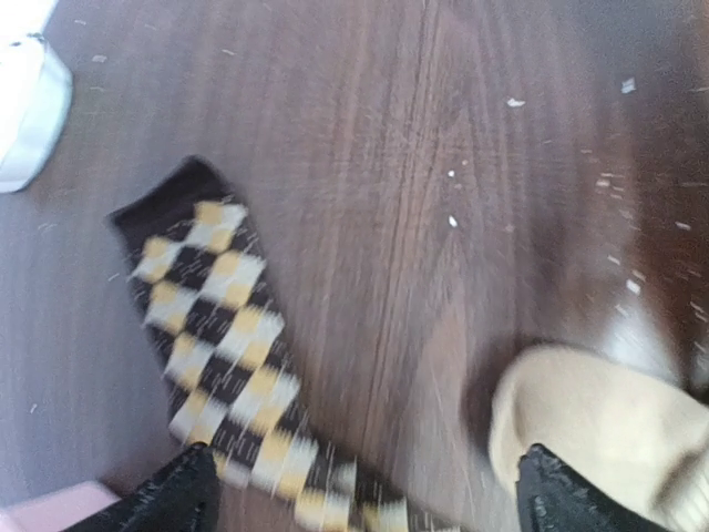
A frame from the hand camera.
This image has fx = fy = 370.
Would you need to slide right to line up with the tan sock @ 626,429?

Yes.

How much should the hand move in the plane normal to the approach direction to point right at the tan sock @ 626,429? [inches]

Right by 4.8 in / down by 1.4 in.

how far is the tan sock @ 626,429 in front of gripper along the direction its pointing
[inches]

1.3 in.

